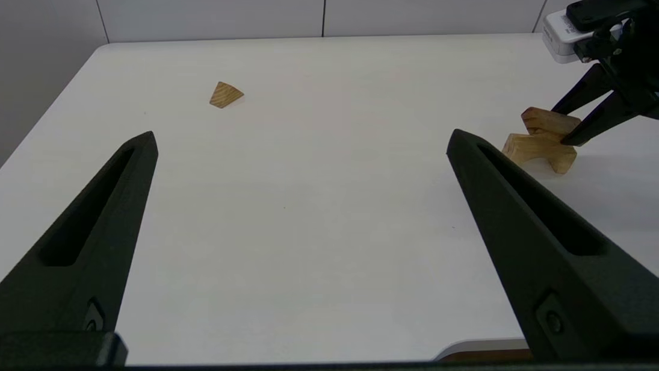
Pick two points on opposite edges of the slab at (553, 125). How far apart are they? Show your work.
Actual size ≈ 5.0 cm
Endpoints: (521, 118), (572, 130)
Size in the image = √((572 - 521)² + (130 - 118)²) = 52 px
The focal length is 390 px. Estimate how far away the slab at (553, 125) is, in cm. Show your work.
Depth = focal length · actual size / size in the image = 390 · 5.0 / 52 = 37.5 cm
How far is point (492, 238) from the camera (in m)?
0.099
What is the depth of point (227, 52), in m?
0.665
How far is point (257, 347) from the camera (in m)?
0.281
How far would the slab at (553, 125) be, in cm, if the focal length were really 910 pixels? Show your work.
Depth = focal length · actual size / size in the image = 910 · 5.0 / 52 = 87.5 cm
